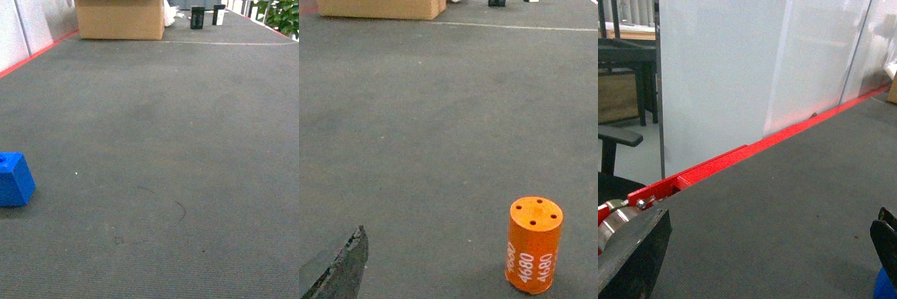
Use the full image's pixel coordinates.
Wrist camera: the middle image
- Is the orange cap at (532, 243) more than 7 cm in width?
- No.
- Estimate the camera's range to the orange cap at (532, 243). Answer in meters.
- Approx. 0.307 m.
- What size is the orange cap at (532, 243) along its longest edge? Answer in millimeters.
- Approx. 88 mm.
